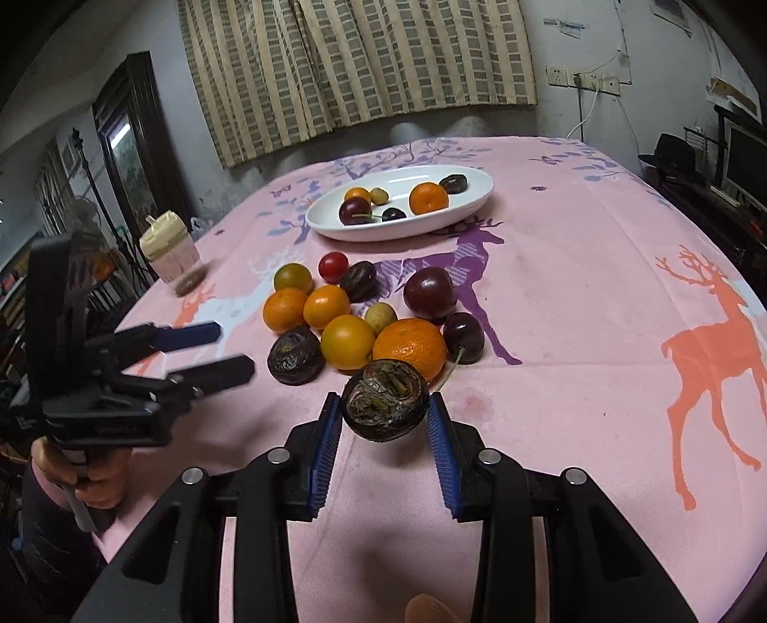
For a 7 cm opening, is the wrinkled dark passion fruit located at 384,402 narrow enough? Yes.
which one closer to camera, the wrinkled dark passion fruit located at 384,402 or the pink deer-print cloth located at 575,296? The wrinkled dark passion fruit.
Please tell me the depth of the lidded plastic cup located at 173,256 as seen from the camera. Approximately 34.4 cm.
How far from the lidded plastic cup located at 173,256 is the wrinkled dark passion fruit located at 384,402? Approximately 41.1 cm.
